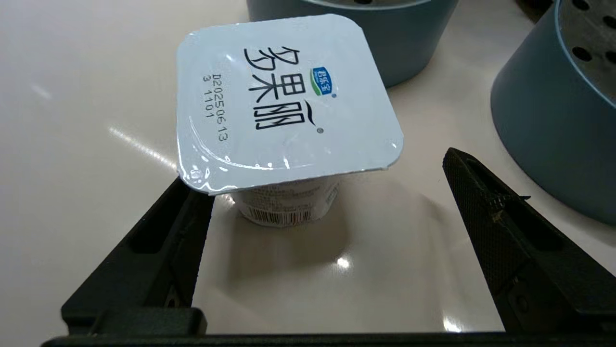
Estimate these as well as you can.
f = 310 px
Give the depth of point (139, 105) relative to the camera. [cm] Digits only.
18.2
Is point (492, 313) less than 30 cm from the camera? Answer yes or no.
Yes.
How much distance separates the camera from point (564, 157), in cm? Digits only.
14.0
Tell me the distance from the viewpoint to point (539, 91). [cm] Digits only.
14.0
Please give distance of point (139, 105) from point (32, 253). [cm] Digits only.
8.9
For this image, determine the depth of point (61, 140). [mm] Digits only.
169
